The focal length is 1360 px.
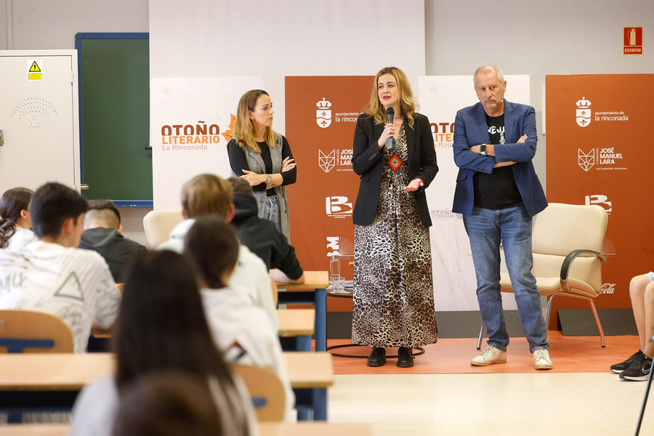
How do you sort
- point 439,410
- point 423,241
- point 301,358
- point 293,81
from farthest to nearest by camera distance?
1. point 293,81
2. point 423,241
3. point 439,410
4. point 301,358

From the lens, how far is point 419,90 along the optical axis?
12680 mm

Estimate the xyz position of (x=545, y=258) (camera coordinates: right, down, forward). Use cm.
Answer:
(191, 35, 1184)

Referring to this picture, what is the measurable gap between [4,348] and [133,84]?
30.2 feet

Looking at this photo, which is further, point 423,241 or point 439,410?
point 423,241

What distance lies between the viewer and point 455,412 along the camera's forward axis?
7410 mm

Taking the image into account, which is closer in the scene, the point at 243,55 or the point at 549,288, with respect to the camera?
the point at 549,288

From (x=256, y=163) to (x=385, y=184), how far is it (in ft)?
2.93

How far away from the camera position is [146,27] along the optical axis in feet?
44.9

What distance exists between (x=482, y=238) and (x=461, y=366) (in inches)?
35.9

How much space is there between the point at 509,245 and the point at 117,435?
7.79 meters

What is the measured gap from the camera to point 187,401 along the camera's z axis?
1556 millimetres

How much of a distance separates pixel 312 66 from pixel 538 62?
94.7 inches

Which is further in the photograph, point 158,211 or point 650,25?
point 650,25

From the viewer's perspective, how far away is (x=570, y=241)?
11547 millimetres

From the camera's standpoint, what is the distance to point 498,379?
871 centimetres

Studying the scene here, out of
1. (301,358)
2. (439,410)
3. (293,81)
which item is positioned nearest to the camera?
(301,358)

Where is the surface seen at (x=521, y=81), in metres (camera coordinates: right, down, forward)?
(1.81, -1.27, 12.59)

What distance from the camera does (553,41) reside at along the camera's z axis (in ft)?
45.5

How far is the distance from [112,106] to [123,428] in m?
12.2

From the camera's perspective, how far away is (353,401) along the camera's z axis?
7.83m

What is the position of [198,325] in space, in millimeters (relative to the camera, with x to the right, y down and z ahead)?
(-188, 157, 1979)

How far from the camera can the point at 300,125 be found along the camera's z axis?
12.7 metres
